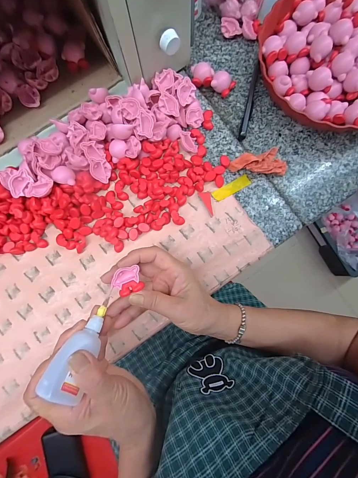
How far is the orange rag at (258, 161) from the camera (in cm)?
35.5
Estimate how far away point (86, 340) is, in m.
0.236
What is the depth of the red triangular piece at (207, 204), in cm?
35.0
